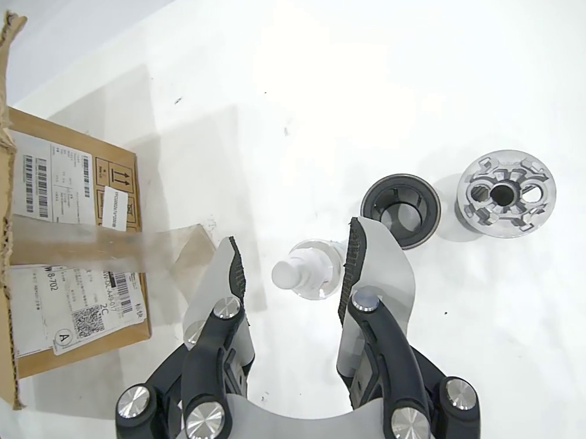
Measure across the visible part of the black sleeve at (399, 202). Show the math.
Physical span ≈ 5.0 cm
Edges: (375, 183), (435, 231)
Span in pixels = √((435 − 375)² + (231 − 183)²) = 77 px
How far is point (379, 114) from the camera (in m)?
0.263
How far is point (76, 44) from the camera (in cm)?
144.5
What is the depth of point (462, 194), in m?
0.186
